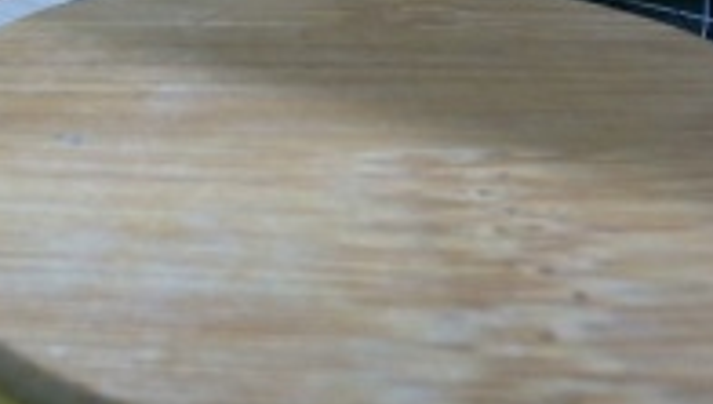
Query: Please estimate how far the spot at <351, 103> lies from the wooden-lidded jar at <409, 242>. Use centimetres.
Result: Approximately 2.4cm.
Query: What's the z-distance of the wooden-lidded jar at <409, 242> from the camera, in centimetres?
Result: 6.5cm or so.
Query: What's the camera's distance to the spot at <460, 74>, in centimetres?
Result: It's roughly 9.2cm from the lens.
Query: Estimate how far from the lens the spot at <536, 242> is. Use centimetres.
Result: 6.7cm from the camera.
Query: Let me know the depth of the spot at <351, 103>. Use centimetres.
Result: The spot at <351, 103> sits about 8.4cm away.
